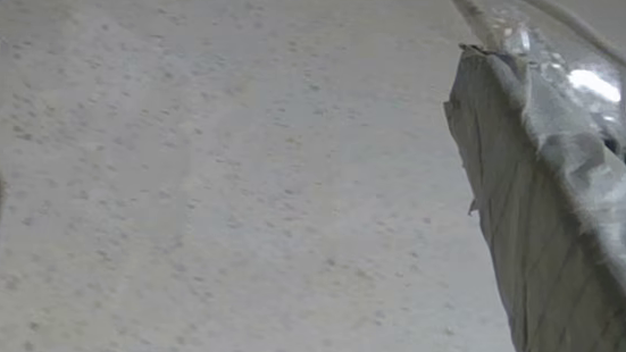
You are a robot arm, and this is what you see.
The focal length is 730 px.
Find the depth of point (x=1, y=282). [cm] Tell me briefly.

Point (x=1, y=282) sits 27.2 centimeters from the camera.

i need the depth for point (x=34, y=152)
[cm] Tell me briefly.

The depth of point (x=34, y=152) is 30.0 centimeters.

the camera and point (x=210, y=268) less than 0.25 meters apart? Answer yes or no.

No

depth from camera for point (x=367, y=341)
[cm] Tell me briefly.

Point (x=367, y=341) has a depth from the camera of 37.5 centimeters.

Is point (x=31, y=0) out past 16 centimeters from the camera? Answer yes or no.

Yes

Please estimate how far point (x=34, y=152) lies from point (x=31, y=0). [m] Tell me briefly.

In the real scene, point (x=34, y=152) and point (x=31, y=0) are separated by 0.080 meters, point to point.

